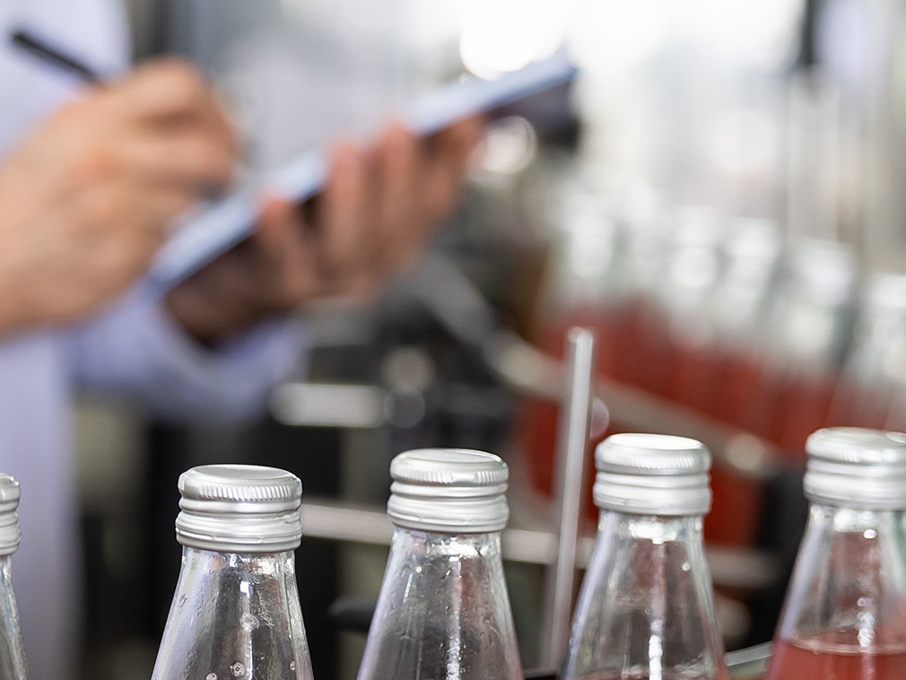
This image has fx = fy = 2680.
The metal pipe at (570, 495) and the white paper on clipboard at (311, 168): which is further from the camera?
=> The more distant is the white paper on clipboard.
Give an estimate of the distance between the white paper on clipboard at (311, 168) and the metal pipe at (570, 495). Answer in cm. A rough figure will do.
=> It's about 62 centimetres.
